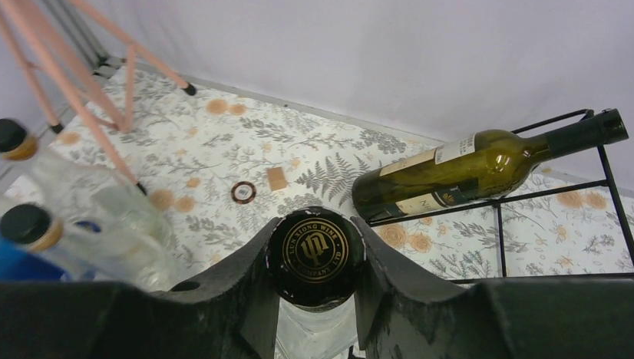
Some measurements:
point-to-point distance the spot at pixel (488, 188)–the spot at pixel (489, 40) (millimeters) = 192
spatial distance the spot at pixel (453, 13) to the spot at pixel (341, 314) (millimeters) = 387
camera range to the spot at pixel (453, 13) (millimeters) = 393
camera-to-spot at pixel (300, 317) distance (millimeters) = 406
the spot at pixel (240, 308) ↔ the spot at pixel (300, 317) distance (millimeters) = 365
